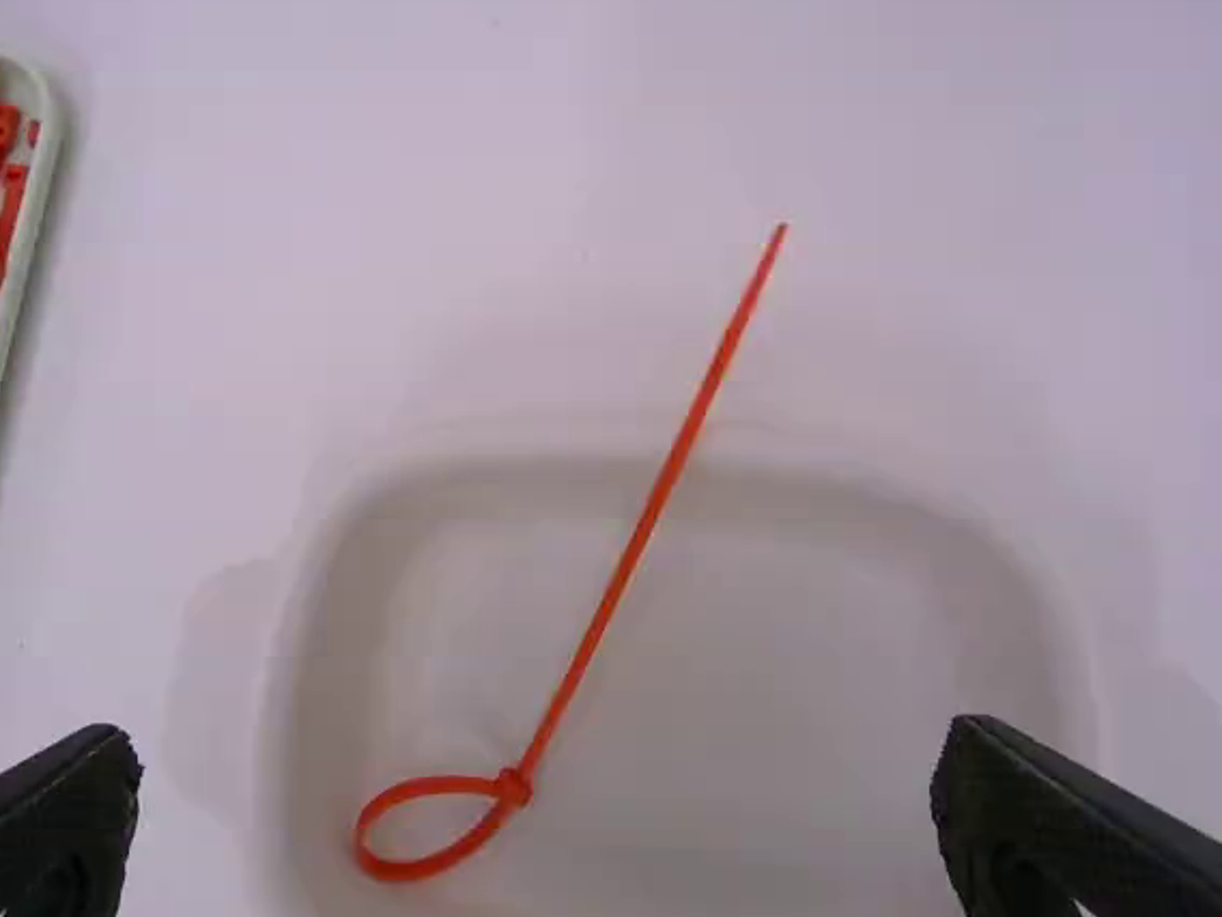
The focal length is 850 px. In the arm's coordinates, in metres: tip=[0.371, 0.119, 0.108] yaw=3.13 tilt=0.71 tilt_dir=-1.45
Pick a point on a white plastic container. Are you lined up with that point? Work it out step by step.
White plastic container: pixel (278, 646)
Spot straight below the gripper: (600, 716)
Offset right in the picture: about -0.076 m
Offset up in the picture: about 0.017 m
Picture right, in the arm's axes = (cos(yaw), sin(yaw)) = (cos(3.13), sin(3.13)) = (-1.000, 0.012)
Picture up, in the arm's axes = (-sin(yaw), cos(yaw)) = (-0.012, -1.000)
Move = offset right * picture right + offset up * picture up = -0.076 * (-1.000, 0.012) + 0.017 * (-0.012, -1.000) = (0.076, -0.018) m
Target = tip + move = (0.371, 0.119) + (0.076, -0.018) = (0.447, 0.101) m
Length of the move = sqrt(0.076^2 + (-0.018)^2) = 0.078 m
Lined up (within 0.02 m)? 0.078 >= 0.02, so no
